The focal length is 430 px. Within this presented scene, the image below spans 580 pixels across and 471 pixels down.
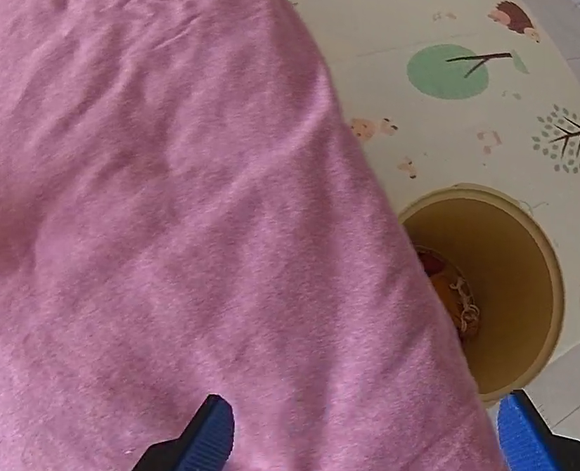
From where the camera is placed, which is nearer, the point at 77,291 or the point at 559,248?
the point at 77,291

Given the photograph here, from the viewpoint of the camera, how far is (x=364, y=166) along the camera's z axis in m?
0.272

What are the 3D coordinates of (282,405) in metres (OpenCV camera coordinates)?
(-0.006, 0.092, 0.223)

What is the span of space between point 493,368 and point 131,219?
1.804 ft

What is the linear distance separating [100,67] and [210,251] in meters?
0.165

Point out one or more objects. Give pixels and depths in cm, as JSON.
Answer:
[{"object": "pink bed", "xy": [98, 115], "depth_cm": 26.4}]

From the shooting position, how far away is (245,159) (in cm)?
26.3

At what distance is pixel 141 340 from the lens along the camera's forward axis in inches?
8.94

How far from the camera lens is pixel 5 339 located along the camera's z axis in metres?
0.222

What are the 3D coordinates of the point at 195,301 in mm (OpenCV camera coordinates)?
(-53, 36, 235)

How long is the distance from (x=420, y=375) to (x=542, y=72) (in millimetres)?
1036

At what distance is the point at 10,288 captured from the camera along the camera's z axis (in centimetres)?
23.2

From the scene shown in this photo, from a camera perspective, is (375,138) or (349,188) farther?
(375,138)

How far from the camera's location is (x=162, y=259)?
0.789 feet

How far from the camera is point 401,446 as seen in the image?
0.213m

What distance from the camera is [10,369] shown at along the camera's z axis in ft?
0.713

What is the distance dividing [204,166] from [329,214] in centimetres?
8.2

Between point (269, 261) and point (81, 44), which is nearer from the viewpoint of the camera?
point (269, 261)
